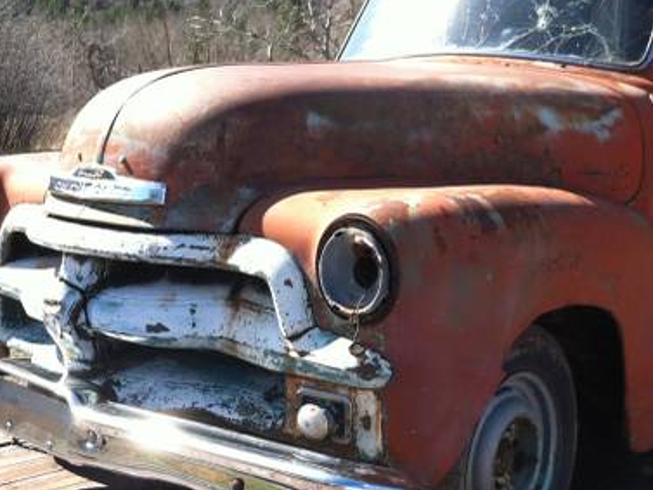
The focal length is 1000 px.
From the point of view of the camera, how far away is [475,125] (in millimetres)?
2983

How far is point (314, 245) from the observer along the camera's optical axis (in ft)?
7.91

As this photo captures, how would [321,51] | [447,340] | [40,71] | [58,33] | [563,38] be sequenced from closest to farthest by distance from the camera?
[447,340], [563,38], [321,51], [40,71], [58,33]

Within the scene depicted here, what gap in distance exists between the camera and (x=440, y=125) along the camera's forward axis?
2938mm

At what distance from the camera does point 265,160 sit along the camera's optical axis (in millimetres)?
2736

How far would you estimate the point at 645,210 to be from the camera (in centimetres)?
331

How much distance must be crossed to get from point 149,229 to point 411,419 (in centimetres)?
91

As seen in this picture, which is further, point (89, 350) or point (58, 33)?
point (58, 33)

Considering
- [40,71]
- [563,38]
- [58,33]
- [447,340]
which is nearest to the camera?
[447,340]

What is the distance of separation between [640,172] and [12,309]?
2.20 metres

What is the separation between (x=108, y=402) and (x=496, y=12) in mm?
2062

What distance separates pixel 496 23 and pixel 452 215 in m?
1.55

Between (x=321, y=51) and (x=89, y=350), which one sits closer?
(x=89, y=350)

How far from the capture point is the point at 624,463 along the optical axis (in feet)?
12.5

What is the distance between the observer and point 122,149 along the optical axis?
2852 mm

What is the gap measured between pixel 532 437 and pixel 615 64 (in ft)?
4.74

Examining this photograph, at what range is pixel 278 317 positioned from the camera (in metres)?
2.42

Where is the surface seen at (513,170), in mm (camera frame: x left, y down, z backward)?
(-569, -227, -3007)

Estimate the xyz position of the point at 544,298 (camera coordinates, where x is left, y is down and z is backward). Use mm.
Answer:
(-567, 140, -2570)

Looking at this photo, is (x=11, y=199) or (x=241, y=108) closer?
(x=241, y=108)

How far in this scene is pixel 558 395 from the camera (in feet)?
9.07

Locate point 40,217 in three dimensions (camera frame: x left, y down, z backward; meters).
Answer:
(0.86, -0.08, -3.09)

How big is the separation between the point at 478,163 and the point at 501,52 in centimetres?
80
